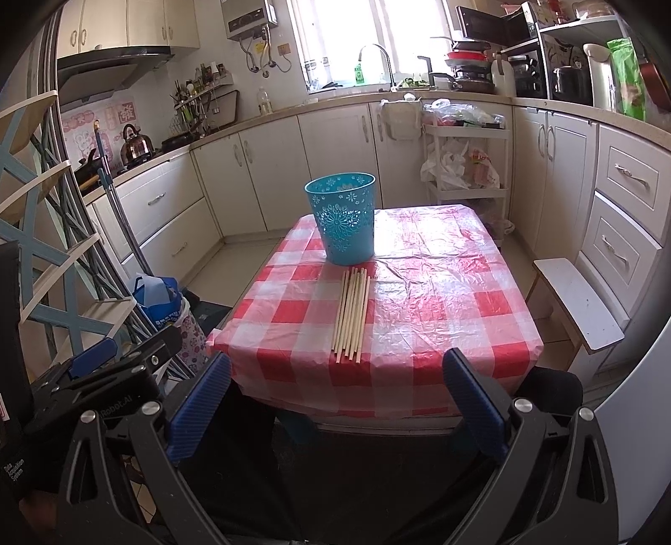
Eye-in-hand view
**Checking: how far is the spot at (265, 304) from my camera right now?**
Estimated at 0.45 m.

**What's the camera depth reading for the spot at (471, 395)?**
Roughly 0.08 m from the viewpoint.

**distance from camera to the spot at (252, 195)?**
1.49 m or so.

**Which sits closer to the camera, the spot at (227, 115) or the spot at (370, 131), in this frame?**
The spot at (370, 131) is closest.

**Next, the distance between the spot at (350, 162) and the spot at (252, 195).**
About 0.64 m.

